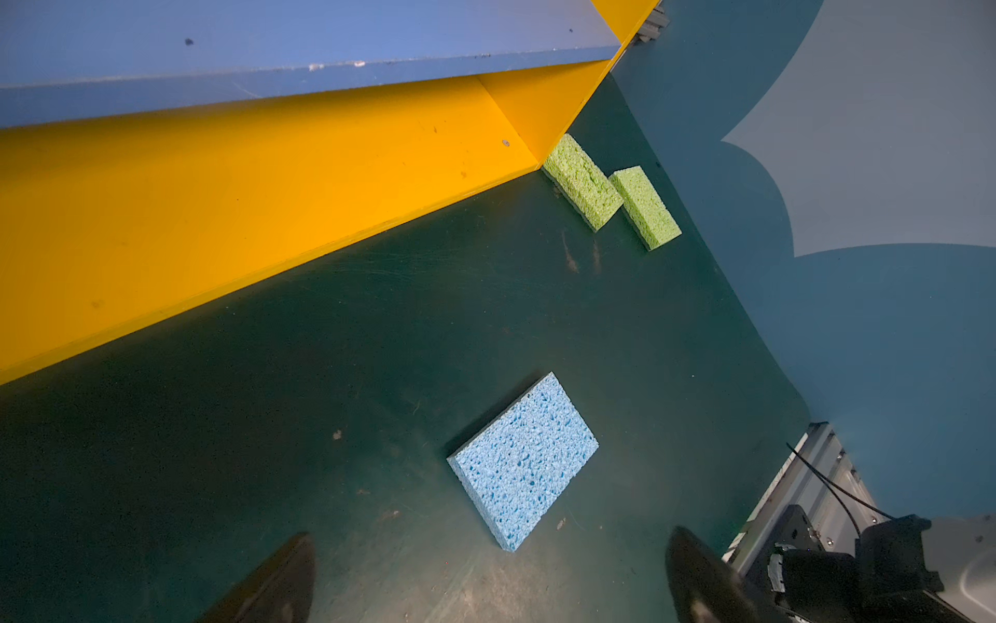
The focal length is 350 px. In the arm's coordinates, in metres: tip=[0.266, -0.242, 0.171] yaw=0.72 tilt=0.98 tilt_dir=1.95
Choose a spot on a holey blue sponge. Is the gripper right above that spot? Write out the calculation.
Holey blue sponge: pixel (523, 457)
Going straight down, the gripper lands at: (371, 528)
Error right in the image ≈ 0.106 m
Error up in the image ≈ 0.044 m
Image right, in the arm's axes = (cos(yaw), sin(yaw)) = (cos(0.72), sin(0.72)) = (0.752, 0.659)
Image up, in the arm's axes = (-sin(yaw), cos(yaw)) = (-0.659, 0.752)
Move = error right × image right + error up × image up = 0.106 × (0.752, 0.659) + 0.044 × (-0.659, 0.752) = (0.051, 0.103) m
Goal = tip + move = (0.266, -0.242) + (0.051, 0.103) = (0.317, -0.139) m
Distance to move = √(0.051² + 0.103²) = 0.115 m
Lined up (within 0.02 m)? 0.115 ≥ 0.02, so no
